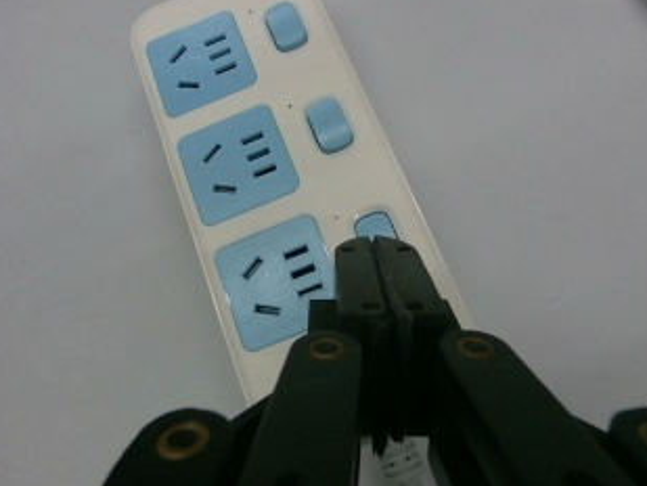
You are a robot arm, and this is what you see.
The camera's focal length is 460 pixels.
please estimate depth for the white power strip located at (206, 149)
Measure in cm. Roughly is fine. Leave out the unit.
15
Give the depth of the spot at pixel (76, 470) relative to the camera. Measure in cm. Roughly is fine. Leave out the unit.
16
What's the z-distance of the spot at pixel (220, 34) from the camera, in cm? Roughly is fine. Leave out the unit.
16
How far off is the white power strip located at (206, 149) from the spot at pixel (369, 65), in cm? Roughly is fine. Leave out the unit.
8
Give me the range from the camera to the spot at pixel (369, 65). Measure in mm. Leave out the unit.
188
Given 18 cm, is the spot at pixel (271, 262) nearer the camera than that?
yes
